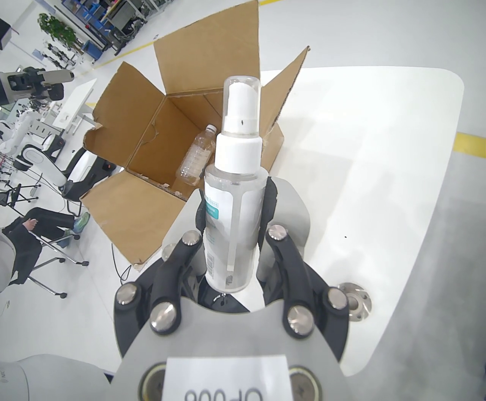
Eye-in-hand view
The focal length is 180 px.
<question>If the box @ 145,130 were pushed to the right in the image, would it end up nearer the photo's centre?</question>
<answer>yes</answer>
<question>If only the right half of the picture were blacked out, would the box @ 145,130 be mostly blacked out too?</question>
<answer>no</answer>
